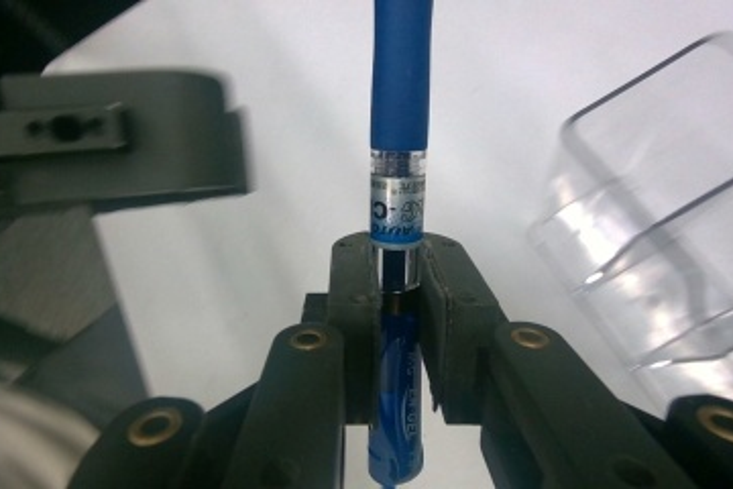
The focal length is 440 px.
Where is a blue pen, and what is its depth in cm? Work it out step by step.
Position in the image: (398, 92)
Opposite edges: (372, 242), (419, 243)
Apparent span = √((419 - 372)² + (243 - 242)²) = 47 px
Physical span ≈ 1.0 cm
Depth = focal length · physical span / apparent span = 440 · 1.0 / 47 = 9.4 cm
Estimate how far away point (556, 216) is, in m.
0.237
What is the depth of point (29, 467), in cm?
27.3
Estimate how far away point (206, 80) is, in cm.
8.8
